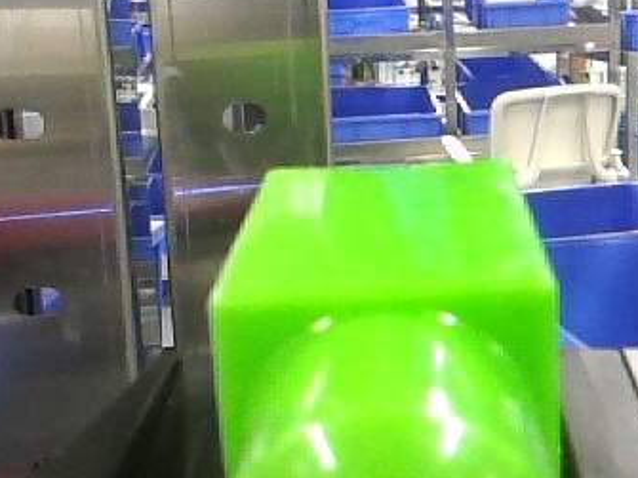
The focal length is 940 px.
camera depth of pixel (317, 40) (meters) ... 0.259
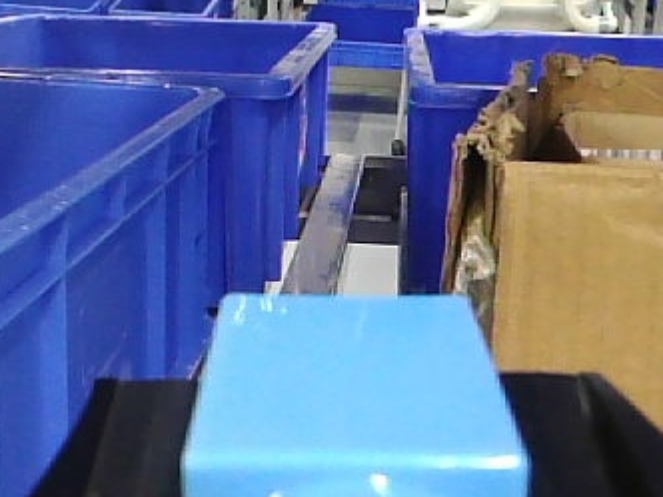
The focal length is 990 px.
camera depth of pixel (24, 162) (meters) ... 0.636
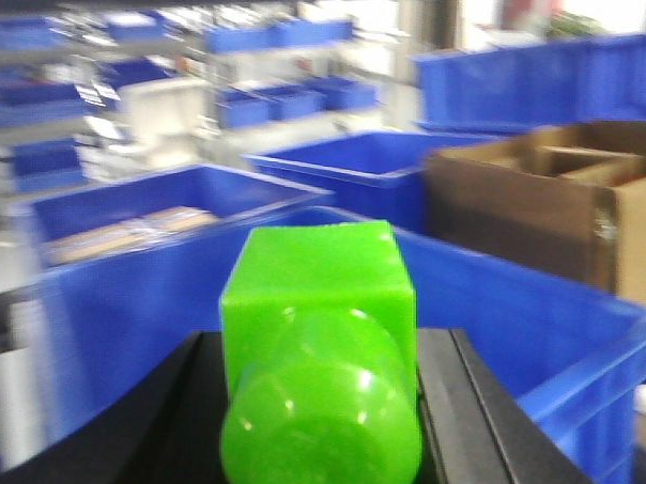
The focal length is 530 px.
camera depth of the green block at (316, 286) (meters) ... 0.086
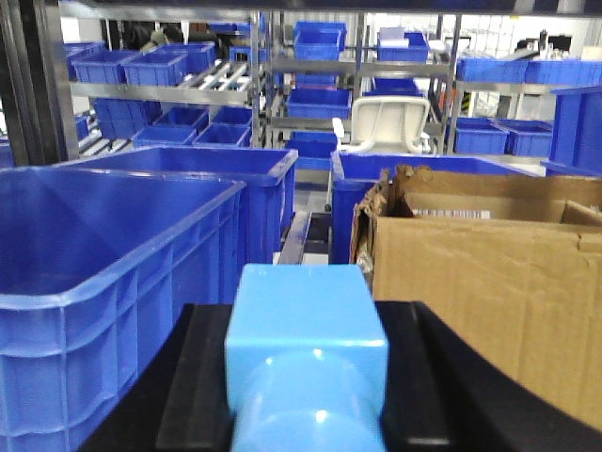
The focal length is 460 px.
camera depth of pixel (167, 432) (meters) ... 0.070
